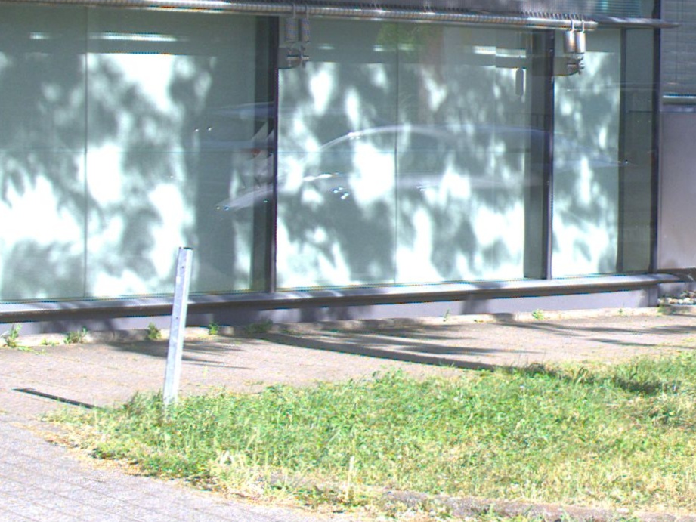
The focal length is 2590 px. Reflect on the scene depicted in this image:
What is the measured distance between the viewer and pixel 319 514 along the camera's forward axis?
973 centimetres

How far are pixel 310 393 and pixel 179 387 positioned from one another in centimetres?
73

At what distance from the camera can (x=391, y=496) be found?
9.82m

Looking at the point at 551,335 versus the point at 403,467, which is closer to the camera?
the point at 403,467

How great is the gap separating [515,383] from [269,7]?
9.51 feet

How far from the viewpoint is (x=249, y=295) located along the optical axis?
17.9 metres

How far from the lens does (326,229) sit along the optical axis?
15502 millimetres

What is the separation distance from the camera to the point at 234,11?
1443cm

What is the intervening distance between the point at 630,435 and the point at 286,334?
380cm

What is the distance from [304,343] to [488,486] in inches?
176

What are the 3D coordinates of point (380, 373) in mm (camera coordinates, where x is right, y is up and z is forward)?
(167, -570, 13241)

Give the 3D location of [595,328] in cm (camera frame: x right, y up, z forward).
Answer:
(152, -41, 1589)

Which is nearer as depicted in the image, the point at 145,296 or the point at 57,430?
the point at 57,430

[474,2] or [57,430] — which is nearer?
[57,430]

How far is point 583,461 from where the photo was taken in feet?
34.7

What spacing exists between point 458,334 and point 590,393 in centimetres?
280

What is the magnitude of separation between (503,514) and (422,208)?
21.2 ft

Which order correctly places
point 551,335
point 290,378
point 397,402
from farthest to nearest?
point 551,335 → point 290,378 → point 397,402

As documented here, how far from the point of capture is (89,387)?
1241 cm

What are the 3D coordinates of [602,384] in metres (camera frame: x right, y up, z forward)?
(1.26, -0.61, 12.75)

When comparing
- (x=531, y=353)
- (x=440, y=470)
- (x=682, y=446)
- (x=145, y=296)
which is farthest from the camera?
(x=145, y=296)

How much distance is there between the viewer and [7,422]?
1141 cm

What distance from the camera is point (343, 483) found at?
10.1 meters
